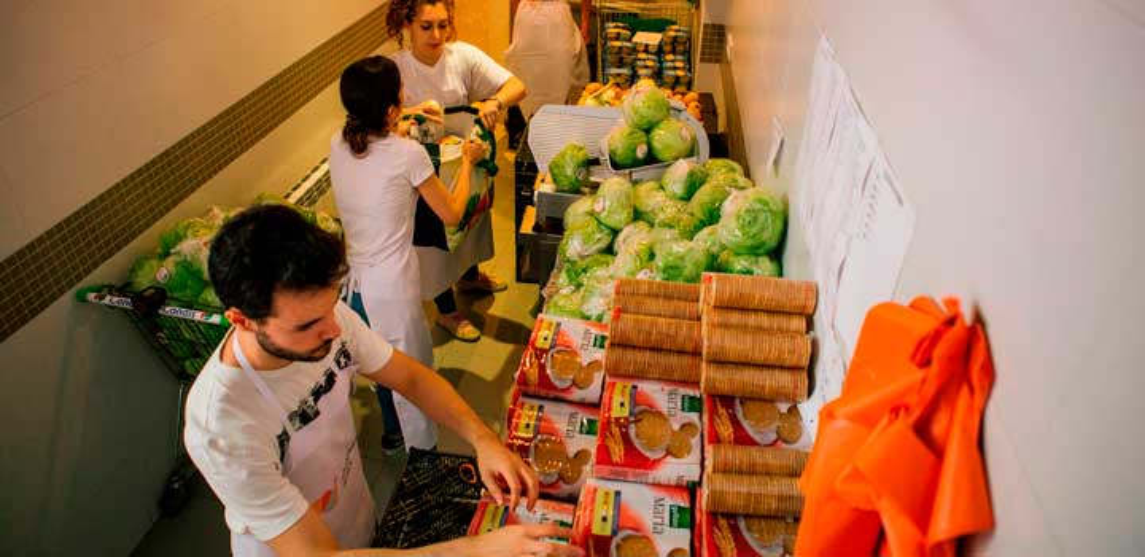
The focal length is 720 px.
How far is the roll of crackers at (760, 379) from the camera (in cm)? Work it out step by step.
Edges: (700, 379), (809, 386)
Real size across the line of sight ≈ 28.8 cm
Apparent size = sqrt((809 - 700)^2 + (386 - 379)^2) = 109 px
Distance = focal length * real size / apparent size = 720 * 28.8 / 109 = 190.2 cm
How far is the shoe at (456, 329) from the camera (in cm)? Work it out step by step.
Edges: (440, 314), (476, 341)
Real size across the line of sight ≈ 26.1 cm
Apparent size = sqrt((476 - 440)^2 + (341 - 314)^2) = 45 px
Distance = focal length * real size / apparent size = 720 * 26.1 / 45 = 417.6 cm
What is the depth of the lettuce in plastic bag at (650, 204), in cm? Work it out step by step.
Edges: (650, 180), (650, 223)
Real size across the line of sight ≈ 17.5 cm
Apparent size = 223 - 180 = 43 px
Distance = focal length * real size / apparent size = 720 * 17.5 / 43 = 293.0 cm
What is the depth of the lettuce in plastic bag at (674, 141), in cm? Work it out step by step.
Edges: (648, 140), (695, 140)
Real size across the line of sight ≈ 20.5 cm
Apparent size = 695 - 648 = 47 px
Distance = focal length * real size / apparent size = 720 * 20.5 / 47 = 314.0 cm
